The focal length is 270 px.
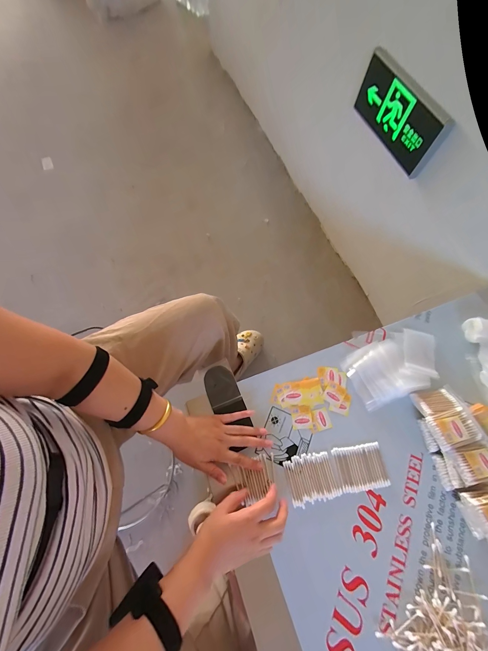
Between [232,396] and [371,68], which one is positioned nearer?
[232,396]

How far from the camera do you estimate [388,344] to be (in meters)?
0.57

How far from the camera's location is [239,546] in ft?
1.24

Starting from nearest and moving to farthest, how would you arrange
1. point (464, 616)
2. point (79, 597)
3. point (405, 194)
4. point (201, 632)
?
1. point (79, 597)
2. point (464, 616)
3. point (201, 632)
4. point (405, 194)

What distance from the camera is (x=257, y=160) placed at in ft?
4.49

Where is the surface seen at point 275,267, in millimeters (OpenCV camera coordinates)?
(149, -271, 1259)

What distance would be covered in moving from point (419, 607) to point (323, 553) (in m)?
0.15

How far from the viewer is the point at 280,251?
1.26 meters

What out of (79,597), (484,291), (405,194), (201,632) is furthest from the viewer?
(405,194)

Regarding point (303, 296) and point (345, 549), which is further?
point (303, 296)

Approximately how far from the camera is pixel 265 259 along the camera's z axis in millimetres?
1257

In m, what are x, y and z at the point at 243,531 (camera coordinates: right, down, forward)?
(-0.001, 0.295, 0.383)

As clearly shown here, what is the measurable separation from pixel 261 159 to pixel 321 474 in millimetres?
1423

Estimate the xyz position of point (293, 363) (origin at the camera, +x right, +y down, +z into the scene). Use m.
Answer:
(0.103, 0.080, 0.560)

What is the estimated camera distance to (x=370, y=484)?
1.562 ft

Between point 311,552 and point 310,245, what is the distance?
3.606 feet

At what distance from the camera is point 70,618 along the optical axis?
1.062ft

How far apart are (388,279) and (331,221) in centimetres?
40.7

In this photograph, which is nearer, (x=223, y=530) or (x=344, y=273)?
(x=223, y=530)

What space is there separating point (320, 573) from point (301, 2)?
1753mm

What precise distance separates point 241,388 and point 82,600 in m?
0.36

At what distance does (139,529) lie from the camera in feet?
2.64

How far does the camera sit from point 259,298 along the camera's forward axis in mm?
1228
